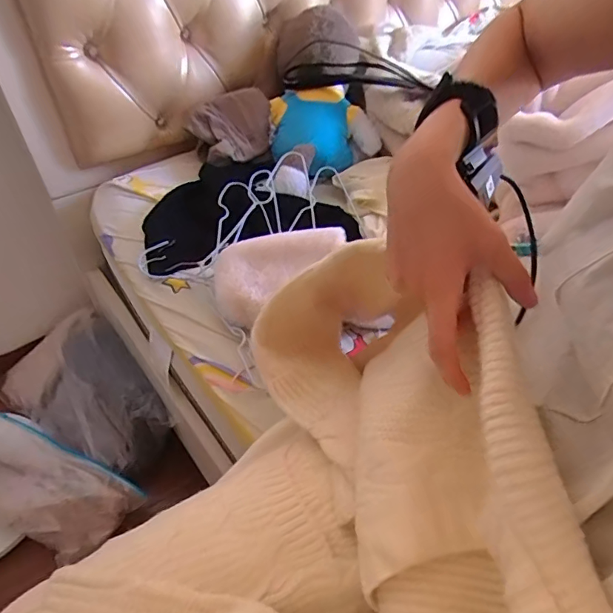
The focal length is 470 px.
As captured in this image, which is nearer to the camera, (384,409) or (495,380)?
(495,380)

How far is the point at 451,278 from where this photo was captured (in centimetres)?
31.1

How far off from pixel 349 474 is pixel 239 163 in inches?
24.15

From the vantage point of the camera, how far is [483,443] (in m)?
0.336

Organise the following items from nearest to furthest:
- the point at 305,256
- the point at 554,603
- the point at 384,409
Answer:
1. the point at 554,603
2. the point at 384,409
3. the point at 305,256

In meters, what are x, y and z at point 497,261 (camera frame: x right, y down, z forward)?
(0.126, -0.029, 0.309)

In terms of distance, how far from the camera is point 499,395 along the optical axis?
0.266 meters

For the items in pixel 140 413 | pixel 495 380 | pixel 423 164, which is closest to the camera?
pixel 495 380

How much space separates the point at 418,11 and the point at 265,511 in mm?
1167

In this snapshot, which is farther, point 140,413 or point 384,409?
point 140,413

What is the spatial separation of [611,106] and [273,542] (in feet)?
1.967

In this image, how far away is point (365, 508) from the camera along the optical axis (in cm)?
32.6

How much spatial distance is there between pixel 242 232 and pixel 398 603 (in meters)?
0.537

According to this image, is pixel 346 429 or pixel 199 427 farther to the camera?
pixel 199 427

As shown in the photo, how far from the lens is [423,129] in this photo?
34.2 cm

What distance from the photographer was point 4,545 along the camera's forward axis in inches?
33.19

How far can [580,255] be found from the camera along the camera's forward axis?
24.9 centimetres

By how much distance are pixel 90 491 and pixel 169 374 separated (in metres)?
0.318

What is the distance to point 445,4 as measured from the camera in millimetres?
1154

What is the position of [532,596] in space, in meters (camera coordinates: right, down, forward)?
(0.111, 0.143, 0.223)

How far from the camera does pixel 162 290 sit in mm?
678

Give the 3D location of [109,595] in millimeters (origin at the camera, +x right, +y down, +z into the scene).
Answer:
(-146, 215, 339)

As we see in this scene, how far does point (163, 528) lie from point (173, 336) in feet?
0.943
